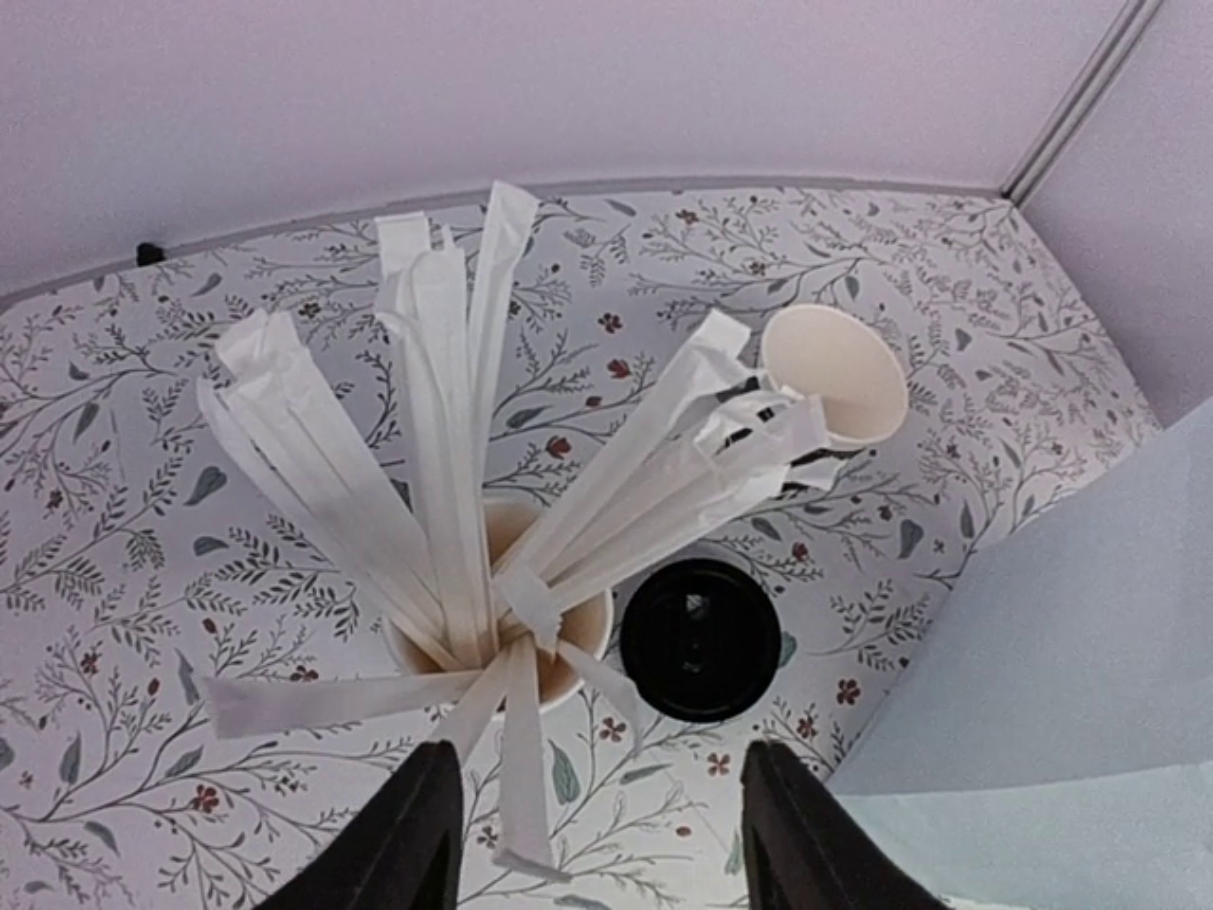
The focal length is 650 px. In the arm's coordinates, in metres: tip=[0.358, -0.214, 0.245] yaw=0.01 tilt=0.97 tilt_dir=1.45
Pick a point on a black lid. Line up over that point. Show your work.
Black lid: at (702, 624)
Where the gripper would land: (517, 772)
Gap right in the picture ≈ 0.100 m
Gap up in the picture ≈ 0.083 m
Picture right, in the arm's axes = (cos(yaw), sin(yaw)) = (cos(0.01), sin(0.01)) = (1.000, 0.010)
Picture up, in the arm's axes = (-sin(yaw), cos(yaw)) = (-0.010, 1.000)
Move = gap right × picture right + gap up × picture up = 0.100 × (1.000, 0.010) + 0.083 × (-0.010, 1.000) = (0.099, 0.084) m
New position = tip + move = (0.358, -0.214) + (0.099, 0.084) = (0.457, -0.130) m
Distance to move = √(0.099² + 0.084²) = 0.130 m
Already lined up (within 0.02 m)? 0.130 ≥ 0.02, so no
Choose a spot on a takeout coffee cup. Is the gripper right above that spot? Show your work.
Takeout coffee cup: at (819, 351)
Where the gripper would land: (517, 772)
Gap right in the picture ≈ 0.155 m
Gap up in the picture ≈ 0.221 m
Picture right, in the arm's axes = (cos(yaw), sin(yaw)) = (cos(0.01), sin(0.01)) = (1.000, 0.010)
Picture up, in the arm's axes = (-sin(yaw), cos(yaw)) = (-0.010, 1.000)
Move = gap right × picture right + gap up × picture up = 0.155 × (1.000, 0.010) + 0.221 × (-0.010, 1.000) = (0.153, 0.223) m
New position = tip + move = (0.358, -0.214) + (0.153, 0.223) = (0.511, 0.009) m
Distance to move = √(0.153² + 0.223²) = 0.270 m
Lined up (within 0.02 m)? 0.270 ≥ 0.02, so no
